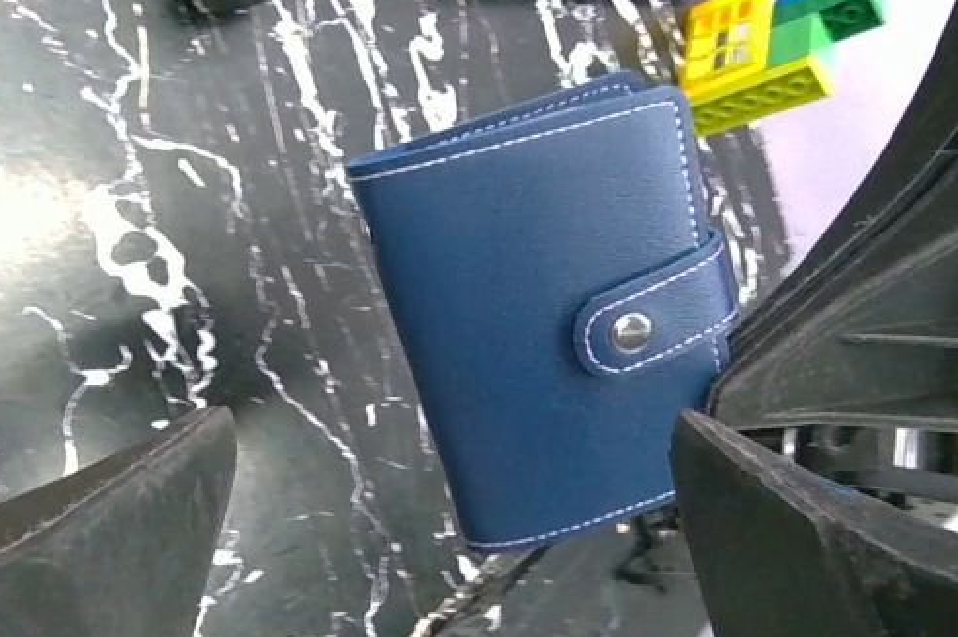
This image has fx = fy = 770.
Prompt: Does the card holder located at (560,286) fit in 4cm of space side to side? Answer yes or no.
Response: no

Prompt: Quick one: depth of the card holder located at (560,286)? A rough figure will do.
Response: about 17cm

